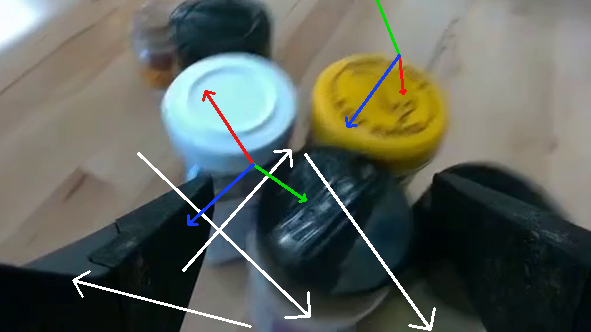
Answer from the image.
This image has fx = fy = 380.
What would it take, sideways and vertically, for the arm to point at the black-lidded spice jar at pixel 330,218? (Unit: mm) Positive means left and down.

[-3, 7]

